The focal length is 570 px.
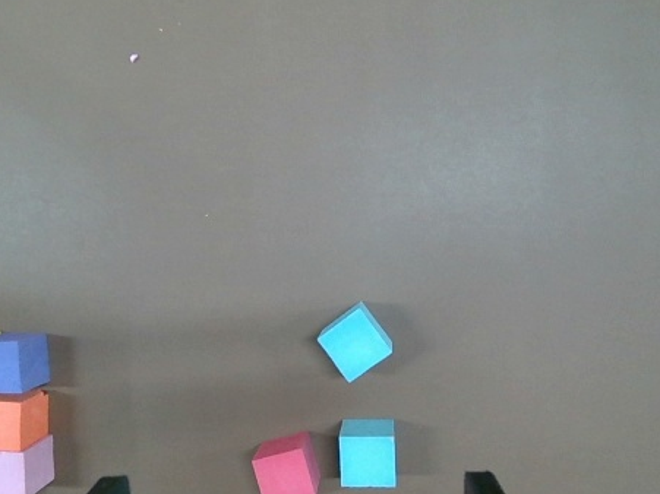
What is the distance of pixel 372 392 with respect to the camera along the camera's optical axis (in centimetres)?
66.8

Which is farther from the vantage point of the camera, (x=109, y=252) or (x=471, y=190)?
(x=109, y=252)

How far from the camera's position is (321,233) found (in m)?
0.668

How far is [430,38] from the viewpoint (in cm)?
65.0

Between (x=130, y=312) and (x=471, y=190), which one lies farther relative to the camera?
(x=130, y=312)

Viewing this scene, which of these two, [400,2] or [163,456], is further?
[163,456]

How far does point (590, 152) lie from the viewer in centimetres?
63.7

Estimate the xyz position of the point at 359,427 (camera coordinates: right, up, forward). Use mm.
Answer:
(34, -210, 646)

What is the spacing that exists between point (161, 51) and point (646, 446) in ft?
2.405

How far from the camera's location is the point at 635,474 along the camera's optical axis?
64.2 cm

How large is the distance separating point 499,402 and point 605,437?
0.424ft

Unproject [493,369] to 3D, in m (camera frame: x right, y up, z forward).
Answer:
(0.192, -0.144, 0.654)

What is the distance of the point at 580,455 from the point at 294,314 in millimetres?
375

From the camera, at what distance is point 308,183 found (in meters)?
0.668

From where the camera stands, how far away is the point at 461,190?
2.138 ft

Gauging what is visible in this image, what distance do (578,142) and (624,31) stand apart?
0.424 feet

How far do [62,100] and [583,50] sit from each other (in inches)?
23.97

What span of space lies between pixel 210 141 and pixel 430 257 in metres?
0.294

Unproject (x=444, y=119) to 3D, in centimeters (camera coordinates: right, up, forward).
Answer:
(13.0, 14.5, 65.1)

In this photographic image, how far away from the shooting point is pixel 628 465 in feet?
2.110

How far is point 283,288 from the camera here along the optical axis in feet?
2.211
